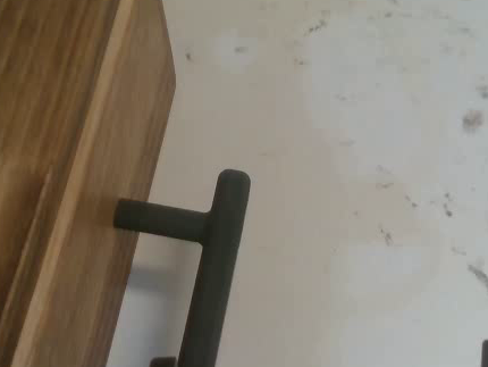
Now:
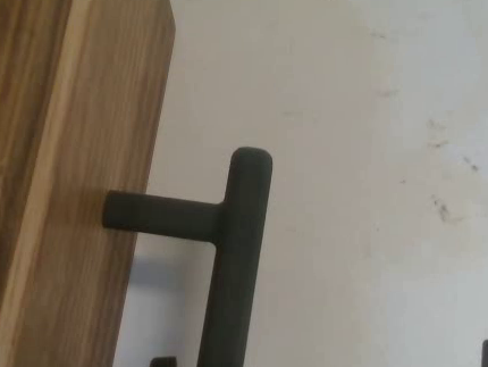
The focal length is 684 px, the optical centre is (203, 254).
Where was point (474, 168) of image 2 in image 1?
[414, 205]
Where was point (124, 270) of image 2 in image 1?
[124, 272]
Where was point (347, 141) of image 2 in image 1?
[312, 179]
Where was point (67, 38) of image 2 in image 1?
[102, 73]
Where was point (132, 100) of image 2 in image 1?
[141, 131]
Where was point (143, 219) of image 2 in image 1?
[145, 222]
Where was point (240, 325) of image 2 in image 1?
[219, 305]
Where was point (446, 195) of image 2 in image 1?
[390, 226]
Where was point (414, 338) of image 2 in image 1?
[361, 338]
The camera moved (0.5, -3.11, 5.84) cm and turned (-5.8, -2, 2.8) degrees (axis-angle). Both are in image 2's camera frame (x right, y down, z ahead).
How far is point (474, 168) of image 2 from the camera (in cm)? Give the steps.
Match in image 1: (414, 205)
Lens distortion: small
Corrected for the turn = (414, 205) rotated by (5.8, 2, -2.8) degrees = (439, 123)
Disparity in y = 123 − 168 = -45 px
Pixels from centre = 123 − 254 = -131 px
Depth = (focal length × move down − pixels from centre × move ahead) / disparity = (684 × (-3.11) − (-131) × 5.84) / (-45) = (-2127.24 − (-765.04)) / (-45) = -1362.2 / (-45) = 30.3 cm
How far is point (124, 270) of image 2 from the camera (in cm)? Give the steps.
Match in image 1: (124, 272)
Lens distortion: small
Corrected for the turn = (124, 272) rotated by (5.8, 2, -2.8) degrees = (147, 206)
Disparity in y = 206 − 270 = -64 px
Pixels from centre = 206 − 254 = -48 px
Depth = (focal length × move down − pixels from centre × move ahead) / disparity = (684 × (-3.11) − (-48) × 5.84) / (-64) = (-2127.24 − (-280.32)) / (-64) = -1846.92 / (-64) = 28.9 cm
